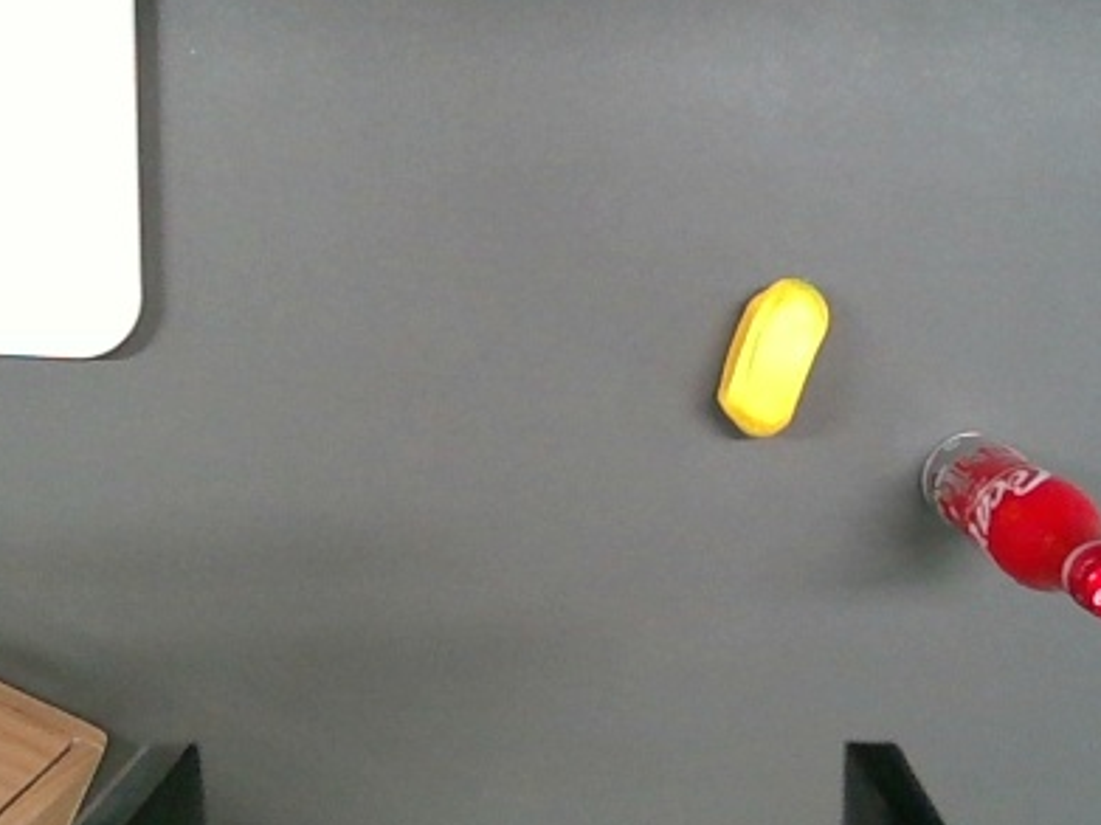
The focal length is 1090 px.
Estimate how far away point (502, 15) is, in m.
0.558
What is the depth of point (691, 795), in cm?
63.0
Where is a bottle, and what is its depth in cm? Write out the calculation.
Location: (1037, 525)
Edges: (1011, 574), (1066, 482)
Span in pixels = sqrt((1066 - 1011)**2 + (574 - 482)**2) = 107 px
True span ~ 4.9 cm
Distance from the camera = focal length * true span / span in pixels = 1090 * 4.9 / 107 = 49.9 cm
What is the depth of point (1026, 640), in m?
0.614
